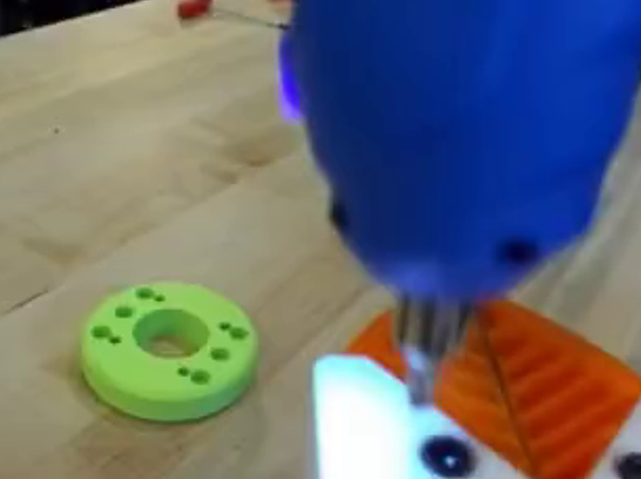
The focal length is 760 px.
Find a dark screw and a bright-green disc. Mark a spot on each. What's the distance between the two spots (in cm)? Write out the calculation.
Dark screw: pixel (447, 457), depth ≈ 11.8 cm
Bright-green disc: pixel (168, 352), depth ≈ 39.8 cm
Gap in the image plane ≈ 8.4 cm
Depth gap = 39.8 - 11.8 = 28.0 cm
Total distance = √(gap in the image plane² + depth gap²) = √(8.4² + 28.0²) = 29.2 cm
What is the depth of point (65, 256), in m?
0.459
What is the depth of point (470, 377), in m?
0.135
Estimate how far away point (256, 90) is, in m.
0.695
